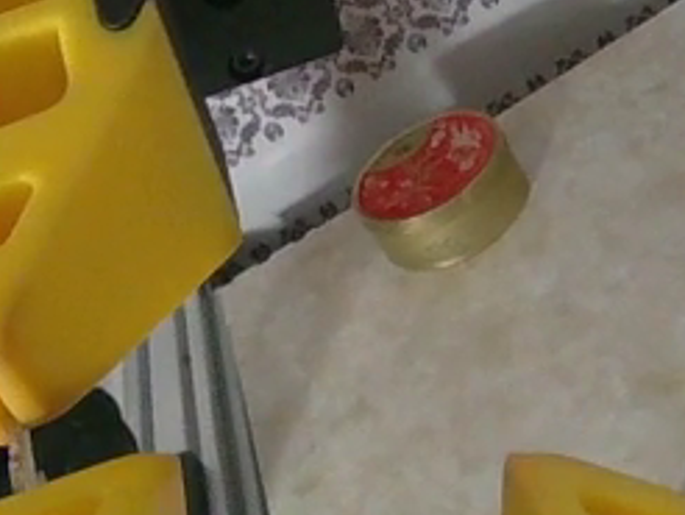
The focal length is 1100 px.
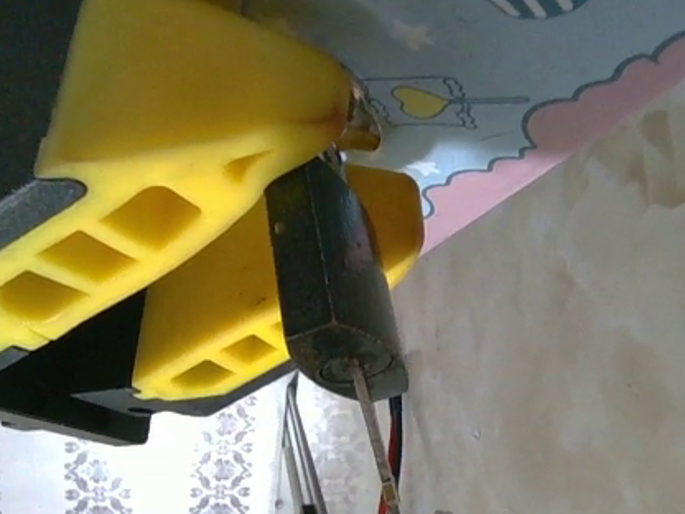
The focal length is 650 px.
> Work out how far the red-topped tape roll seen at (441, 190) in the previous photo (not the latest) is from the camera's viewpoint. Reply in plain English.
I'd estimate 24.3 in.
